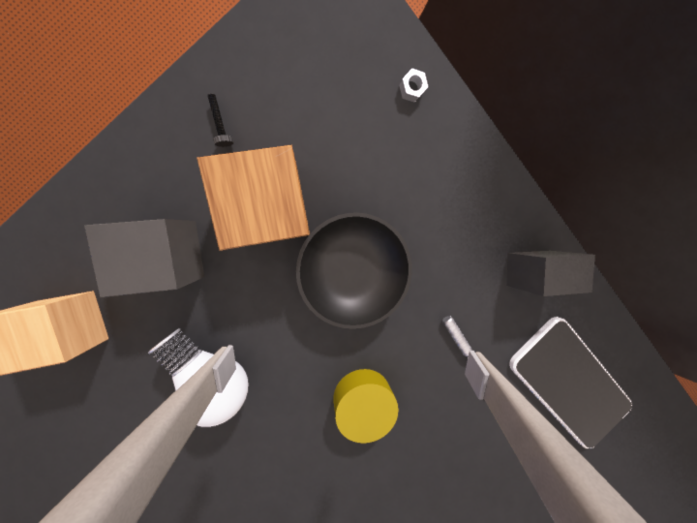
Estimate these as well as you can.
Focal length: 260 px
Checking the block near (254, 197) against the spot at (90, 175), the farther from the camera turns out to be the spot at (90, 175).
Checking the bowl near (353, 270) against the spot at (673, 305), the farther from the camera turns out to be the spot at (673, 305).
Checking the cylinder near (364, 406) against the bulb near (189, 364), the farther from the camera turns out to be the cylinder.
